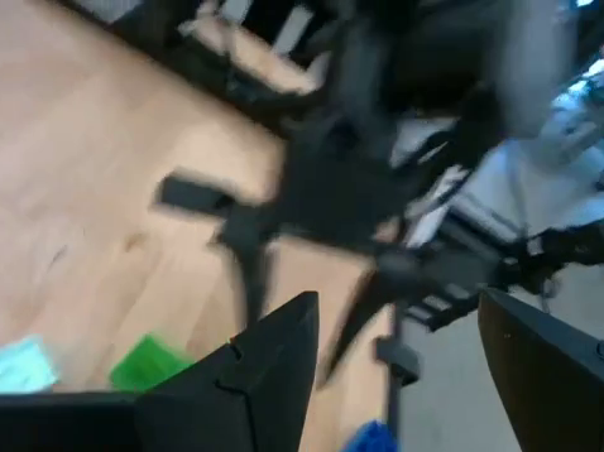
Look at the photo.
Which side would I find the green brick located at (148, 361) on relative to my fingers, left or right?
left
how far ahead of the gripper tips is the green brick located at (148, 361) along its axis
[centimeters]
11 cm
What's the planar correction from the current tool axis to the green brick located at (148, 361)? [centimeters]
left 14 cm, then down 11 cm
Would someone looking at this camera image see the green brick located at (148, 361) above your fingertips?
no
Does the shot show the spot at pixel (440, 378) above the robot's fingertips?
no
